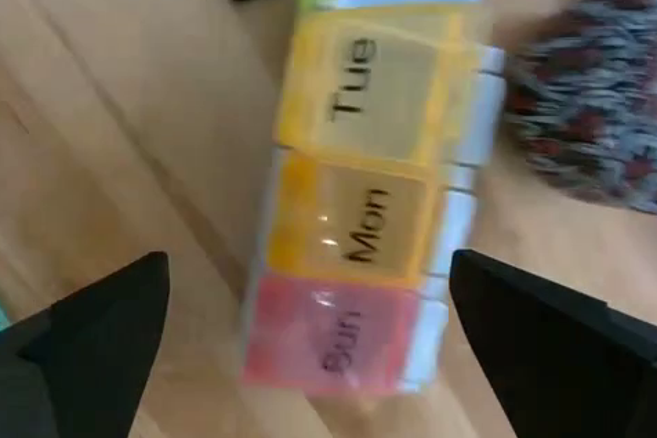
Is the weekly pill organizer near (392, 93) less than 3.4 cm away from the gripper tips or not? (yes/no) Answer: No.
